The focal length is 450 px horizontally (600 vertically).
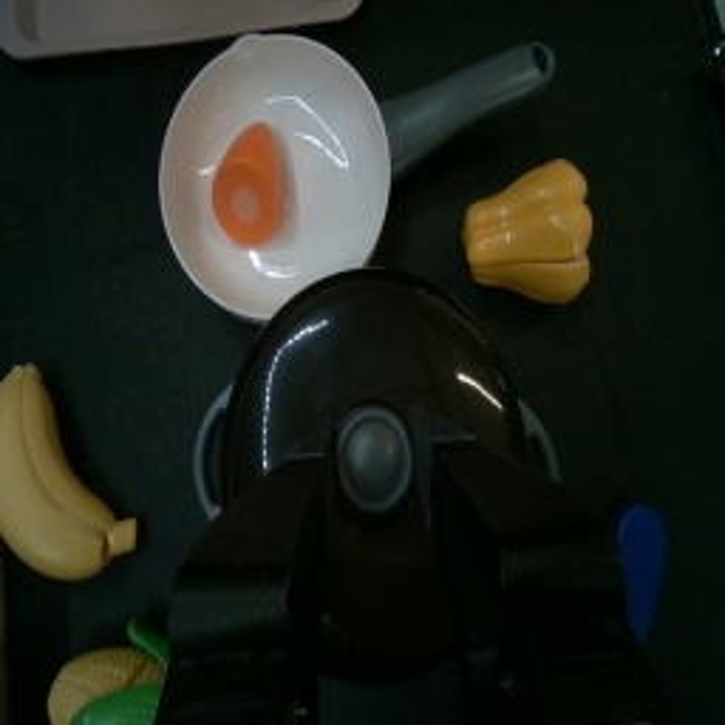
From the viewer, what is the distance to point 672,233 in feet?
0.820

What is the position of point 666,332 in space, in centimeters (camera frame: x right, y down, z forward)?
(16.8, -1.4, 24.3)

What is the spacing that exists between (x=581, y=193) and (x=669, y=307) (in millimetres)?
86

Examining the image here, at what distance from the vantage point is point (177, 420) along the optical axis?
0.233m

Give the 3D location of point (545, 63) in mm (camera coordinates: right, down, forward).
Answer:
(91, -114, 221)

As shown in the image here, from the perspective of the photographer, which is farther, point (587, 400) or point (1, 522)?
point (587, 400)

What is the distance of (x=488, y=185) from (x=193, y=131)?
0.159 metres

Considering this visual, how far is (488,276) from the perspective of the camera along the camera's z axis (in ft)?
0.722

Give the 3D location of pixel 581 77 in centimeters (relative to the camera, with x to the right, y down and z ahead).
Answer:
(12.9, -12.8, 26.1)

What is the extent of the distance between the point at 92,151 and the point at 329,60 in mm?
142

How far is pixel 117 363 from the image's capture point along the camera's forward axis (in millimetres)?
235

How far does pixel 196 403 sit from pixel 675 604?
10.34 inches

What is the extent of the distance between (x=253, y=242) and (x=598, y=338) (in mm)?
191

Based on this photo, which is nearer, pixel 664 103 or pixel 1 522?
pixel 1 522

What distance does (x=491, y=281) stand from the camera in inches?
8.79

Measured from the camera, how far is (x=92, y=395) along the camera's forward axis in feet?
0.765

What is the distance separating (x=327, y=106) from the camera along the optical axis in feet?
0.777

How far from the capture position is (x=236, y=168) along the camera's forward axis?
0.219m

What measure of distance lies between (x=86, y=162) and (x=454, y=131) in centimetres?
20.6

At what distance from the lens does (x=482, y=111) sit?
8.86 inches
